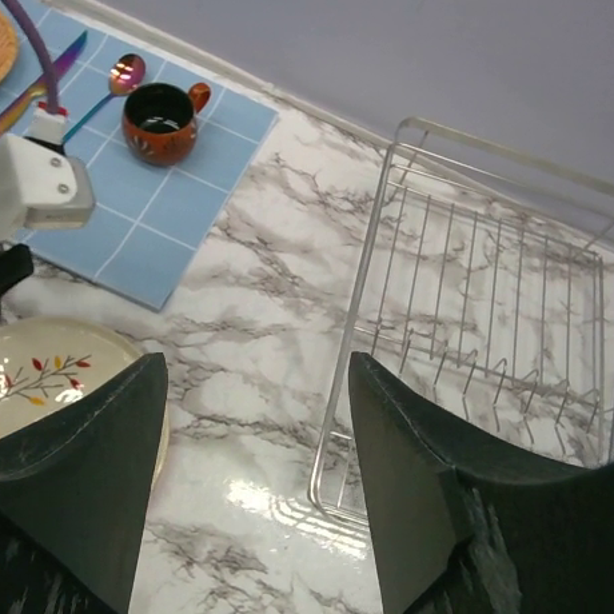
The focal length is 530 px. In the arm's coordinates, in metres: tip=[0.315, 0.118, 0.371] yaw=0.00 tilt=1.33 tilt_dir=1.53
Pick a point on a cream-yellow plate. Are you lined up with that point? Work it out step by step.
Cream-yellow plate: pixel (40, 363)
Where the gripper would land, going straight down: (202, 492)
Error right in the image ≈ -0.154 m
Error up in the image ≈ 0.108 m
Image right, in the arm's axes = (cos(yaw), sin(yaw)) = (cos(0.00), sin(0.00)) = (1.000, 0.000)
Image up, in the arm's axes = (-sin(yaw), cos(yaw)) = (0.000, 1.000)
Move = error right · image right + error up · image up = -0.154 · (1.000, 0.000) + 0.108 · (0.000, 1.000) = (-0.154, 0.108) m
Goal = tip + move = (0.315, 0.118) + (-0.154, 0.108) = (0.161, 0.226) m
Distance to move = √((-0.154)² + 0.108²) = 0.188 m
Lined up (within 0.02 m)? 0.188 ≥ 0.02, so no
